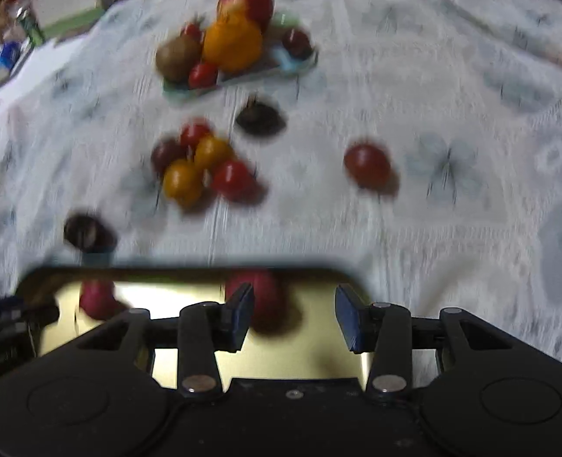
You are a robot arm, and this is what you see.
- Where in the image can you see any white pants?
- Can't see any white pants
- Is the red fruit at pixel (266, 296) at less than 10 in from the camera? Write 1 for yes and 0 for no.
- 1
